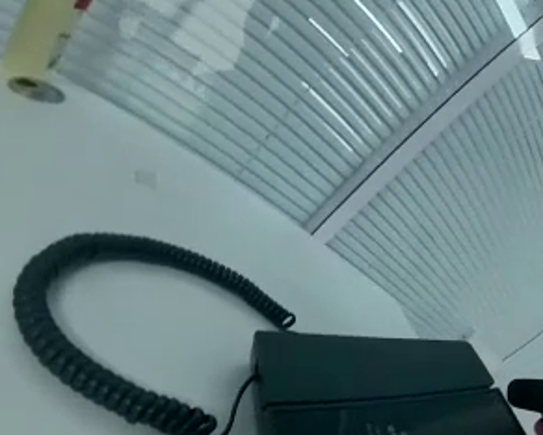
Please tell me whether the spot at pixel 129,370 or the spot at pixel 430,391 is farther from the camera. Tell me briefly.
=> The more distant is the spot at pixel 430,391.
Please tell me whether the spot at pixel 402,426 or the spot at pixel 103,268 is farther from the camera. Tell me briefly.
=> The more distant is the spot at pixel 103,268.
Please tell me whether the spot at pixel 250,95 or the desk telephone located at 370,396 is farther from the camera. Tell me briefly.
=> The more distant is the spot at pixel 250,95.
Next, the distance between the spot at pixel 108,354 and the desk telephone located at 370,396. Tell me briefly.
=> Straight line: 0.144 m.
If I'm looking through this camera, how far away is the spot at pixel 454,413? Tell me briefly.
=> 0.123 m, roughly.
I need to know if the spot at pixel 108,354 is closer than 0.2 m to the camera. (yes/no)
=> yes
